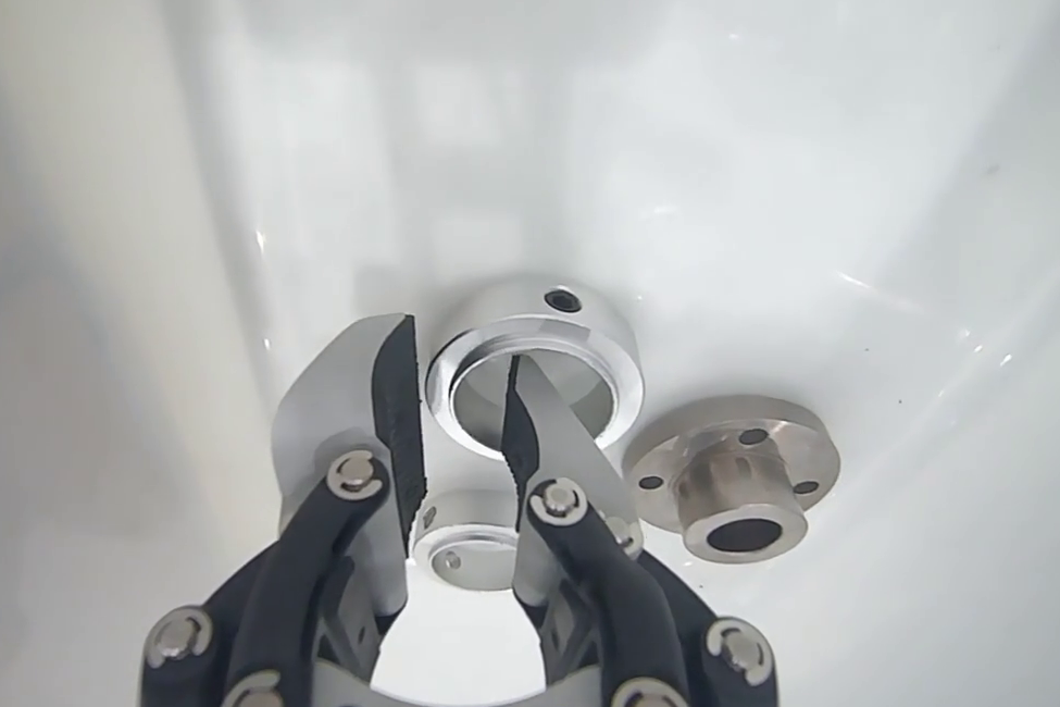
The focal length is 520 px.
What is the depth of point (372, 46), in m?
0.084
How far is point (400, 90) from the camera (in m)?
0.089
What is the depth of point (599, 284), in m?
0.113
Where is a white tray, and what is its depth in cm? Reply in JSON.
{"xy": [756, 114], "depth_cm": 8.7}
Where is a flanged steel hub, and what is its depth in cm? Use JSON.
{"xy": [733, 486], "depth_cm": 12.7}
